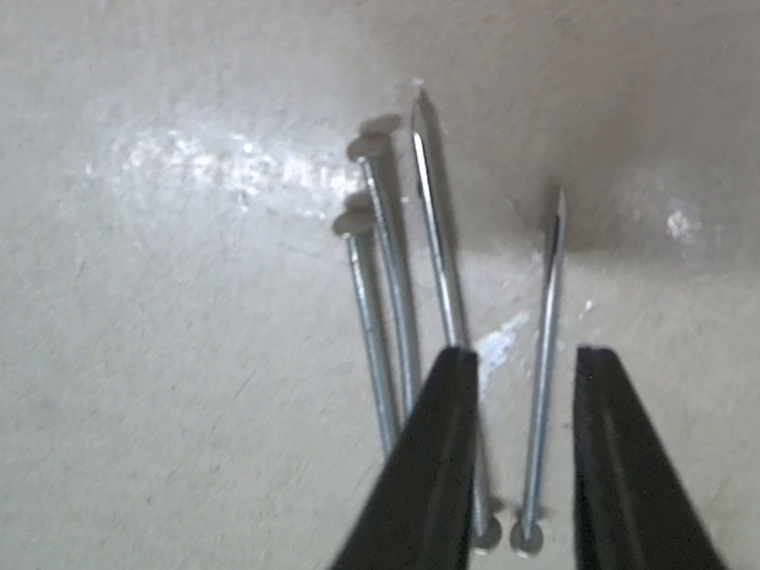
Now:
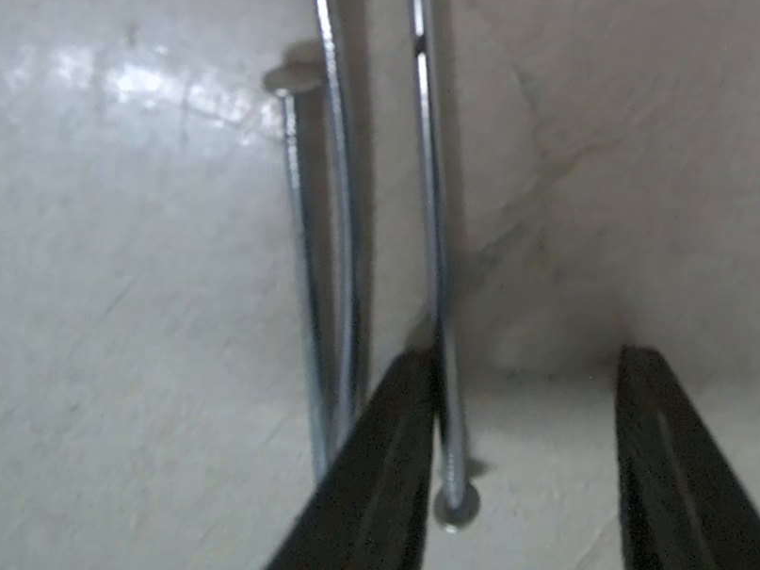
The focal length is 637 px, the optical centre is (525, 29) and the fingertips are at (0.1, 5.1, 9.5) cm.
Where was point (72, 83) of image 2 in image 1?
[206, 236]
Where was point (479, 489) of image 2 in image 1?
[543, 529]
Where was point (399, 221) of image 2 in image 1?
[436, 314]
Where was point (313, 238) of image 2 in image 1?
[376, 331]
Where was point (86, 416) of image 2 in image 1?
[225, 474]
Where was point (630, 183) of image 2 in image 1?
[606, 273]
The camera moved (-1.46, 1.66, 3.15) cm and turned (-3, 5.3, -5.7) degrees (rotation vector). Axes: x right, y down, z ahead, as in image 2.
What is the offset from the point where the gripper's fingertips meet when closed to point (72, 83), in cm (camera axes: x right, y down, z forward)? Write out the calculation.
Same point in image 1: (206, 236)
Lens distortion: small, but non-square pixels can throw off triangulation
Depth ≈ 8.0 cm
Right of the camera = (x - centre x) * depth / focal length = (72 - 525) * 8.0 / 637 = -5.7 cm
Down from the camera = (y - centre y) * depth / focal length = (83 - 29) * 8.0 / 637 = 0.7 cm
Offset = (right, down, depth) - fingertips = (-5.7, 0.7, 8.0) - (0.1, 5.1, 9.5) = (-5.8, -4.4, -1.5) cm
Would closing now pinch that exact spot? no
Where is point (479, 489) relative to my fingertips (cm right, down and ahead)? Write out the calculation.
Same point in image 1: (543, 529)
Lens distortion: small, but non-square pixels can throw off triangulation
Depth ≈ 10.6 cm
Right of the camera ≈ -0.8 cm
Down from the camera ≈ 7.2 cm
Offset = (right, down, depth) - fingertips = (-0.8, 7.2, 10.6) - (0.1, 5.1, 9.5) = (-0.9, 2.1, 1.1) cm
Would closing now pinch that exact spot? no
